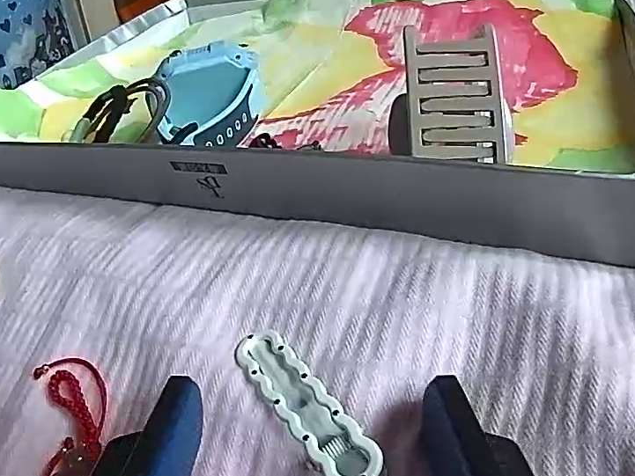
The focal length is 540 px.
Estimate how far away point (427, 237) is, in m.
0.166
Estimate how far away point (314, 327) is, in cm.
14.4
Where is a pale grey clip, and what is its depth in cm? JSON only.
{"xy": [311, 416], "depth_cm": 12.5}
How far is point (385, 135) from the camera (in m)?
0.231
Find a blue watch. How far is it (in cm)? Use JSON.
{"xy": [214, 95], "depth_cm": 24.5}
